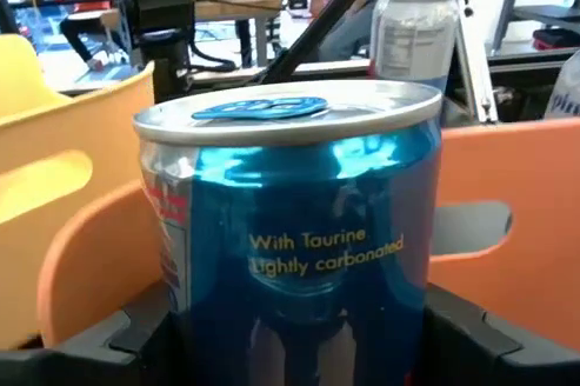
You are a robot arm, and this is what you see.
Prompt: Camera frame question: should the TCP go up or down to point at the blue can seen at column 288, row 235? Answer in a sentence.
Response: Per the wrist feed, pointing the jaws at the blue can seen at column 288, row 235 needs a move up.

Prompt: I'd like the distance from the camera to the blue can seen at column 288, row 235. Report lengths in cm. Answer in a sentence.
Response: The blue can seen at column 288, row 235 lies at roughly 5.8 cm from the camera.

